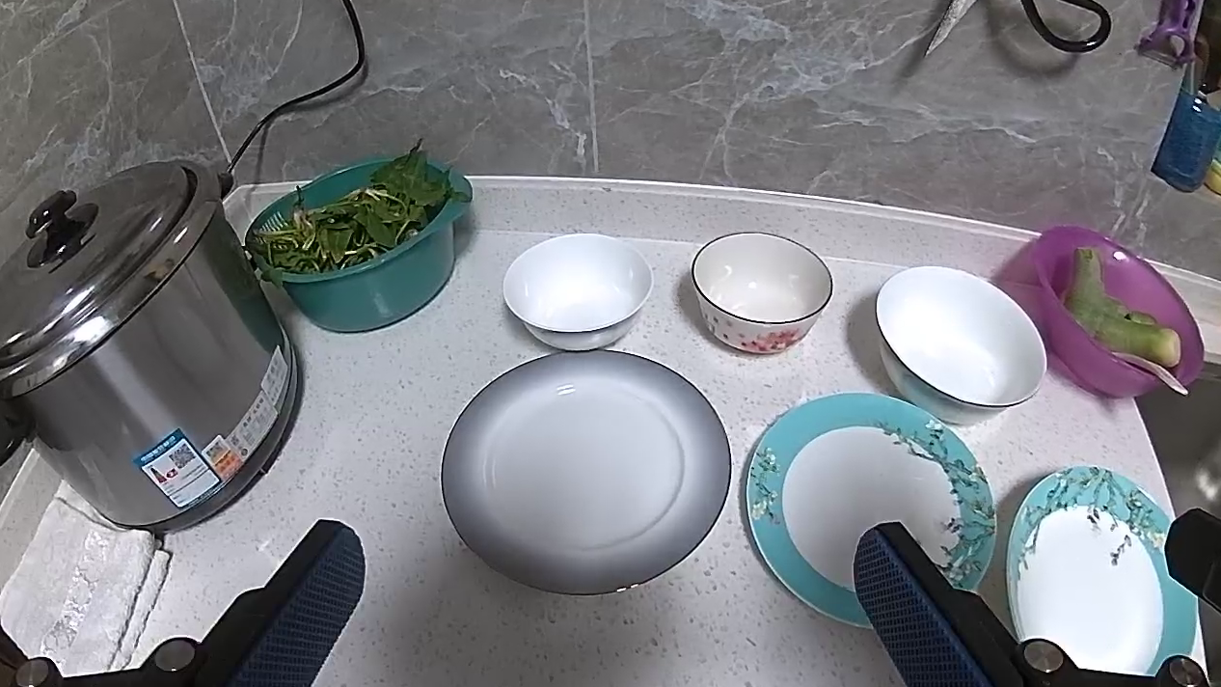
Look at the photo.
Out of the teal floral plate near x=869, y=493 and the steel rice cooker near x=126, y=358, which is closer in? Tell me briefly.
The steel rice cooker.
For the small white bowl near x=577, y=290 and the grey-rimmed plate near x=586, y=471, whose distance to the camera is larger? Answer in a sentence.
The more distant is the small white bowl.
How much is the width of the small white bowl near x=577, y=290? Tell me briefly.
About 11.3 cm.
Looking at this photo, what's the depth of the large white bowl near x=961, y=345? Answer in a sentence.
The depth is 44.5 cm.
